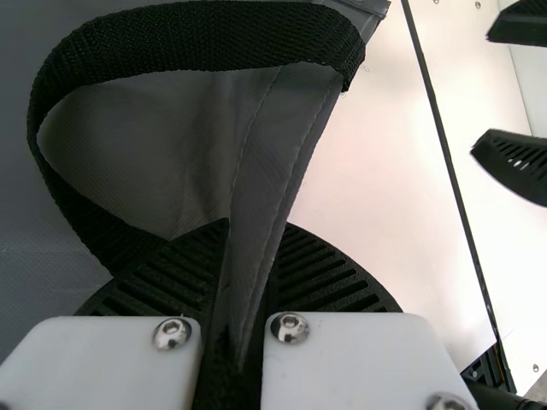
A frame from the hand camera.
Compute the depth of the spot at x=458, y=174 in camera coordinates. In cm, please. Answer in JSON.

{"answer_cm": 53.2}

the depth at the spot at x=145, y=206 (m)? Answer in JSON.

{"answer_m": 0.227}

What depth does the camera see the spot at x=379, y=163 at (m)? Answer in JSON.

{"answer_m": 0.445}

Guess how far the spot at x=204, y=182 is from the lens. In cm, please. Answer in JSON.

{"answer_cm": 24.5}

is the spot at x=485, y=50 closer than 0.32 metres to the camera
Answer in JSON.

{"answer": false}

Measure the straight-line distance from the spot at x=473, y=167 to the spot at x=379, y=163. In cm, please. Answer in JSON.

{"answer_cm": 22.6}

